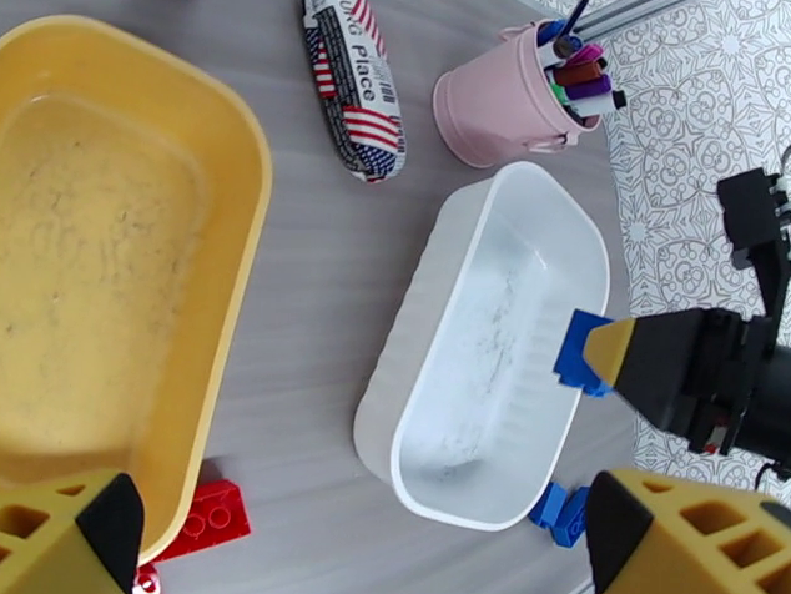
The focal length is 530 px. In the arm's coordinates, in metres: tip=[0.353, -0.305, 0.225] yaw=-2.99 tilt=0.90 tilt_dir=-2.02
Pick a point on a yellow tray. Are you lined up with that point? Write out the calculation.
Yellow tray: pixel (69, 268)
Where the gripper would land, going straight down: (121, 419)
Error right in the picture ≈ -0.035 m
Error up in the picture ≈ 0.078 m
Picture right, in the arm's axes = (cos(yaw), sin(yaw)) = (cos(-2.99), sin(-2.99)) = (-0.989, -0.151)
Picture up, in the arm's axes = (-sin(yaw), cos(yaw)) = (0.151, -0.989)
Move = error right * picture right + error up * picture up = -0.035 * (-0.989, -0.151) + 0.078 * (0.151, -0.989) = (0.046, -0.072) m
Target = tip + move = (0.353, -0.305) + (0.046, -0.072) = (0.399, -0.377) m
Distance to move = sqrt(0.046^2 + (-0.072)^2) = 0.085 m
Lined up (within 0.02 m)? 0.085 >= 0.02, so no
